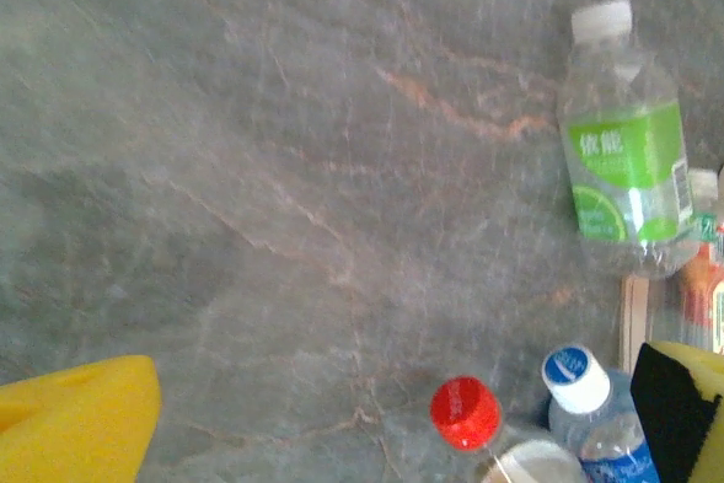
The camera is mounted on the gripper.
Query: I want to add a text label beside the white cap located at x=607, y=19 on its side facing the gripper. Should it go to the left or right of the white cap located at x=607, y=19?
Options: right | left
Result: left
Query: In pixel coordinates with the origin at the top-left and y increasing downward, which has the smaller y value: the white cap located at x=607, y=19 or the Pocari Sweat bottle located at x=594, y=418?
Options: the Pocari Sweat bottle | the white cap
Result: the white cap
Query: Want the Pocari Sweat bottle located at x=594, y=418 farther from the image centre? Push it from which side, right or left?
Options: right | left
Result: left
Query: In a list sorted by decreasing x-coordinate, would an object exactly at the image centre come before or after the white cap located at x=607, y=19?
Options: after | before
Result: after
